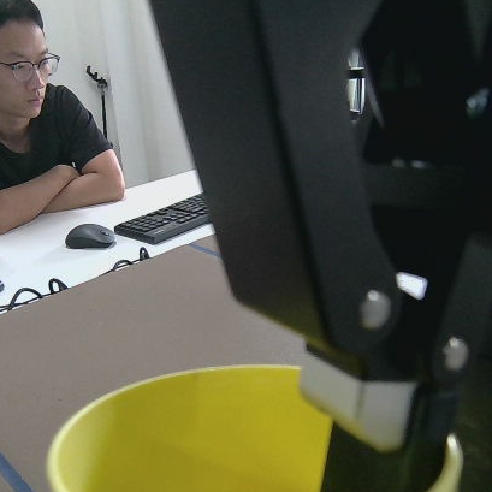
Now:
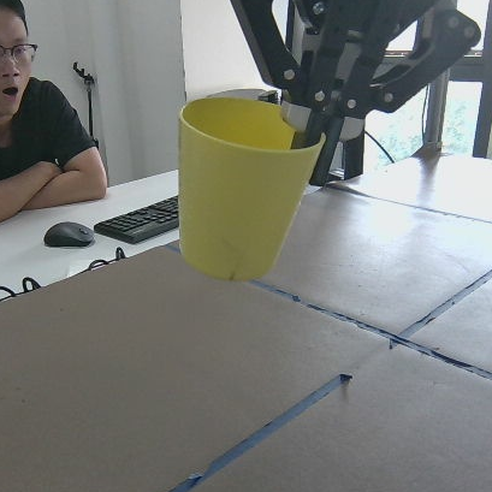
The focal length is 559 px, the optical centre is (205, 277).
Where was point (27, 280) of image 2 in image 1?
[53, 282]
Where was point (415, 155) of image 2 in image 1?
hidden
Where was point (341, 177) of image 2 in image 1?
hidden
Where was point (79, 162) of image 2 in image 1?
[97, 165]
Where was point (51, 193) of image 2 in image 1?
[69, 195]
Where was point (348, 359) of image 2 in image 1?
hidden
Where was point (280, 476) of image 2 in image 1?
hidden
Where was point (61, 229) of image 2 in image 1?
[82, 230]
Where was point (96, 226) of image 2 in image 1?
[117, 227]
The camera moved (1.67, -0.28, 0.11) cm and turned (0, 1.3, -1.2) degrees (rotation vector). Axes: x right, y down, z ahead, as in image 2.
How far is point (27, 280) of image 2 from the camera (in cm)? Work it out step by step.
Same point in image 1: (53, 282)
Lens distortion: small
With the camera's turn undone = (53, 282) rotated by (0, -1.3, 1.2) degrees = (39, 279)
Parallax in x = 39 - 27 = 12 px
Pixels from centre = 39 - 205 = -166 px
Depth = (focal length * move right - pixels from centre * move ahead) / parallax = (559 * 1.67 - (-166) * 0.11) / 12 = (933.53 - (-18.26)) / 12 = 951.79 / 12 = 79.3 cm
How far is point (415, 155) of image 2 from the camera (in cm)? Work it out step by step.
Same point in image 1: hidden, so can't triangulate
Depth ≈ 129.5 cm
